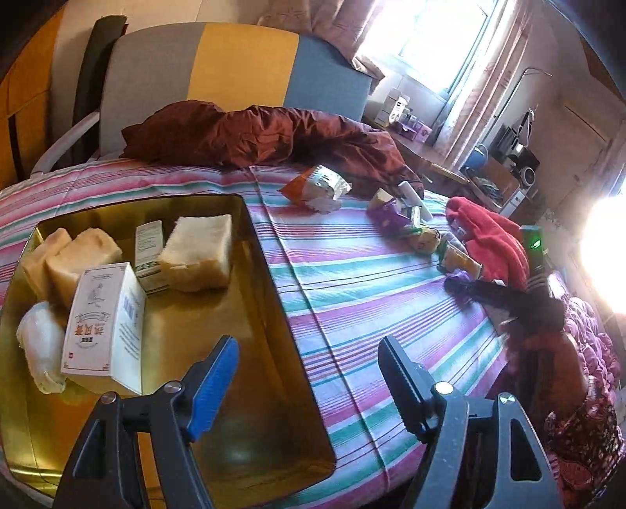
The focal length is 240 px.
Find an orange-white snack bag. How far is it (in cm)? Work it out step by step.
Location: (317, 186)
Edges: (295, 177), (341, 204)
Span in pixels = sqrt((341 - 295)^2 + (204 - 177)^2) = 53 px
True span: about 7.6 cm
Distance from the camera = focal length * true span / span in pixels = 240 * 7.6 / 53 = 34.4 cm
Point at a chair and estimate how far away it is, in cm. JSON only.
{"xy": [196, 78], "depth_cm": 58.3}
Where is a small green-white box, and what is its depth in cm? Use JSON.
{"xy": [149, 251], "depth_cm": 18.5}
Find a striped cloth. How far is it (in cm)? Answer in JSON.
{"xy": [352, 282], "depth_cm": 29.5}
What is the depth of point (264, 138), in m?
0.353
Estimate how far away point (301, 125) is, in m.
0.394
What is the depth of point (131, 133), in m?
0.418
